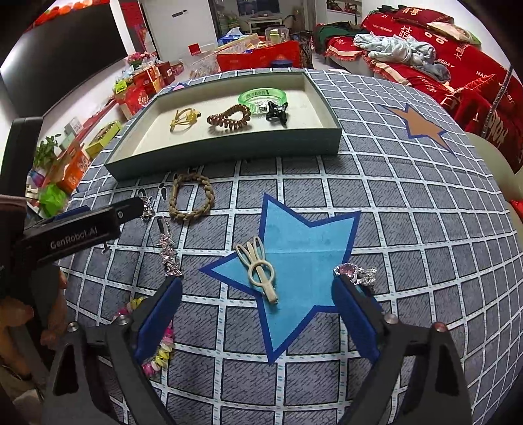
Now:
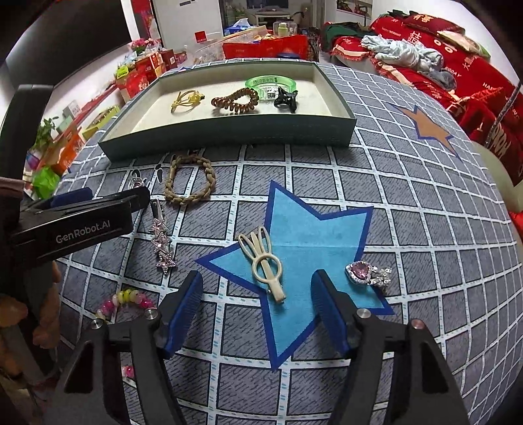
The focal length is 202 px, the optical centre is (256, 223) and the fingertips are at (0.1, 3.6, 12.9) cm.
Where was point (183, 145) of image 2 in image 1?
[184, 163]
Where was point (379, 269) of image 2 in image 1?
[365, 269]
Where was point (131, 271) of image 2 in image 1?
[142, 281]
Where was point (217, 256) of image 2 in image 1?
[218, 264]
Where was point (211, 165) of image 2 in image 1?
[209, 182]
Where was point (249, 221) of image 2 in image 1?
[245, 232]
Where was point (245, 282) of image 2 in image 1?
[243, 287]
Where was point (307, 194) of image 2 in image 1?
[297, 203]
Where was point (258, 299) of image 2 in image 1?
[254, 301]
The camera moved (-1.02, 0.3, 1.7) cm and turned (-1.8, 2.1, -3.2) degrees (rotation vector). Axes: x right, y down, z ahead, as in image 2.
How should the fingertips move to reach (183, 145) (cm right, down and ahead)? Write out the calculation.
Same point in image 1: (184, 163)
Lens distortion: too large to triangulate
Depth by eye ≈ 18.7 cm
Right of the camera ≈ -7.4 cm
Down from the camera ≈ -8.1 cm
From the fingertips = (right, down, depth) − fingertips = (-7.4, -8.1, 18.7) − (0.1, 3.6, 12.9) = (-7.5, -11.7, 5.8) cm
If I closed now, would that point be between the fingertips? no
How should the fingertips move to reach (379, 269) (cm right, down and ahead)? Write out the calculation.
Same point in image 1: (365, 269)
Lens distortion: too large to triangulate
Depth by eye ≈ 11.4 cm
Right of the camera ≈ 8.3 cm
Down from the camera ≈ 3.1 cm
From the fingertips = (right, down, depth) − fingertips = (8.3, 3.1, 11.4) − (0.1, 3.6, 12.9) = (8.2, -0.5, -1.5) cm
If I closed now, would that point be between the fingertips? no
